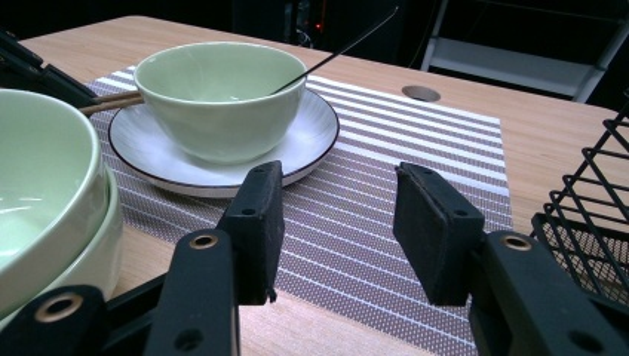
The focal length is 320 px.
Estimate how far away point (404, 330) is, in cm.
16.8
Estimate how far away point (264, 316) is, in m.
0.168
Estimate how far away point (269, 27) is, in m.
1.491
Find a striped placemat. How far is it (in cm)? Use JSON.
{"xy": [346, 270], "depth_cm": 19.4}
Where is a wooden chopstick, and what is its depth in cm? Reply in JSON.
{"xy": [119, 100], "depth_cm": 26.3}
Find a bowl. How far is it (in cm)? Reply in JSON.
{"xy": [208, 83], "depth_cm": 28.4}
